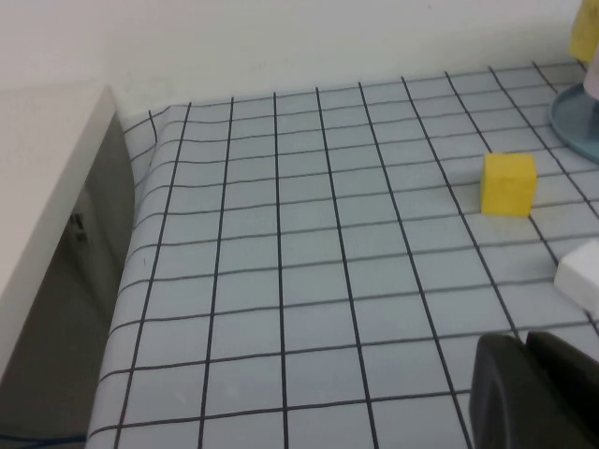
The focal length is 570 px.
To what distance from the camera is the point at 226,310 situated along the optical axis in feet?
1.343

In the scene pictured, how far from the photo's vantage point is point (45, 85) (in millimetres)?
676

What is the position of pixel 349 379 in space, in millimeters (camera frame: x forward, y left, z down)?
(354, -30, 93)

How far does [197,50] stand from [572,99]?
0.408 metres

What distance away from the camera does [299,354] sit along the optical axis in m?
0.371

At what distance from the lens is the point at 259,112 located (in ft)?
2.133

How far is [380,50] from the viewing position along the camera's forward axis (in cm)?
66.3

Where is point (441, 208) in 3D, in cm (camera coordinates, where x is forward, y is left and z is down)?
(47.9, -11.7, -1.9)

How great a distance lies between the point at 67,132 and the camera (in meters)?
0.580

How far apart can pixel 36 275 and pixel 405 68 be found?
46.3 cm

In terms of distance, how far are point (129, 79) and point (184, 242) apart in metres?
0.292

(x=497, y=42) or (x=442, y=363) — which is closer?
(x=442, y=363)

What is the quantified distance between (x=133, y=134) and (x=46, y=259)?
272 mm

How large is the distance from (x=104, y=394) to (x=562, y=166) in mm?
415

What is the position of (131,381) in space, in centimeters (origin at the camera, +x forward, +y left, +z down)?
(36.8, 10.9, 9.7)

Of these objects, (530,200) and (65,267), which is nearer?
(530,200)

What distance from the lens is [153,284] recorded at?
0.439m

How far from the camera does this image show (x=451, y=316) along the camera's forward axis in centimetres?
38.4

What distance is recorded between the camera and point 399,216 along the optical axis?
47.6cm

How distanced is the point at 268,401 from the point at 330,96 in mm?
415
